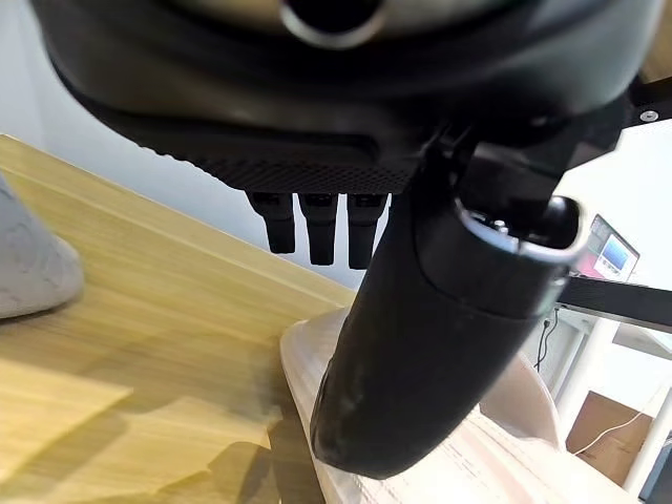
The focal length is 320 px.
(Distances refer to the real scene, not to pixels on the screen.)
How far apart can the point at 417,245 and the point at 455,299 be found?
1.2 centimetres

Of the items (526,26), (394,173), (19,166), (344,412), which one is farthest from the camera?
(19,166)

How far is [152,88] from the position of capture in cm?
4.8

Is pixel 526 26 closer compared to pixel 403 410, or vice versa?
pixel 526 26

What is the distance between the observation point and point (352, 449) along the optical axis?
0.320 feet

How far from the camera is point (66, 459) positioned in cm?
9.4

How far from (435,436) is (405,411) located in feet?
0.04

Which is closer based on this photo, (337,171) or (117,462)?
(337,171)

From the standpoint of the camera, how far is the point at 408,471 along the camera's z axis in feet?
0.44

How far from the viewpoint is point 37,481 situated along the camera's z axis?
0.09 metres

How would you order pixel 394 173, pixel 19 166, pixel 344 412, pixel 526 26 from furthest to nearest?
1. pixel 19 166
2. pixel 344 412
3. pixel 394 173
4. pixel 526 26

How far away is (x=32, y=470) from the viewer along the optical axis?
86 mm

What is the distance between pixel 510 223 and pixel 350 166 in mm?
32

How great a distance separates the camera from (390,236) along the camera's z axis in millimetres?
69

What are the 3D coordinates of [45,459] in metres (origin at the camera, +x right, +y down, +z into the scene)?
(-0.088, 0.057, 0.091)

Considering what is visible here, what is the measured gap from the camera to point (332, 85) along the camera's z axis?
0.154 feet

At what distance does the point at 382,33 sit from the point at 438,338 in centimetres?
5.3

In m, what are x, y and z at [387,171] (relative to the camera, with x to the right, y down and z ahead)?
(0.008, -0.019, 0.066)

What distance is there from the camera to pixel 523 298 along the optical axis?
5.8cm

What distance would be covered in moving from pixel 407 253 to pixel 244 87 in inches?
1.54

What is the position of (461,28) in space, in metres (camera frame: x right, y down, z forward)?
(0.014, -0.029, 0.041)

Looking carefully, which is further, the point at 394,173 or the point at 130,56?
the point at 394,173

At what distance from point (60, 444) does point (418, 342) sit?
0.11 metres
